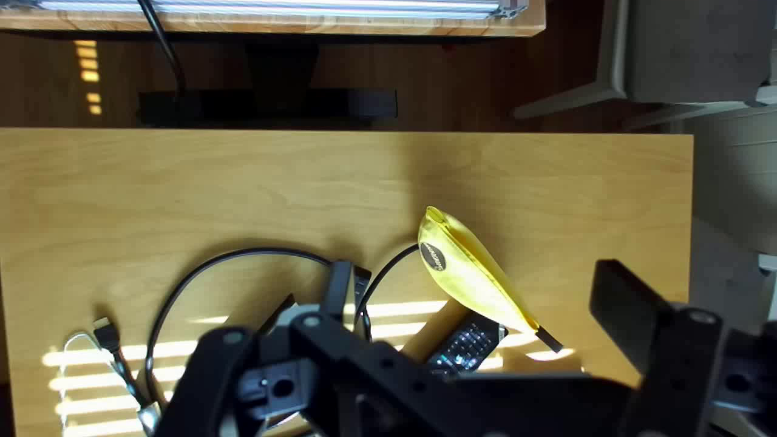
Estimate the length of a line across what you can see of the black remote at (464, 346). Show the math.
True size ≈ 5.7 cm
Opposite edges: (451, 334), (482, 362)
Size in the image = √((482 − 451)² + (362 − 334)²) = 42 px
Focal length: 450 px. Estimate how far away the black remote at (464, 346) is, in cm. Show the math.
Depth = focal length × true size ÷ size in the image = 450 × 5.7 ÷ 42 = 61.1 cm
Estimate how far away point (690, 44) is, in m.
0.950
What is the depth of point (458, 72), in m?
1.473
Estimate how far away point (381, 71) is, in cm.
140.9
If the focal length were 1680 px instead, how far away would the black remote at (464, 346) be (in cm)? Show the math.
Depth = focal length × true size ÷ size in the image = 1680 × 5.7 ÷ 42 = 228.0 cm
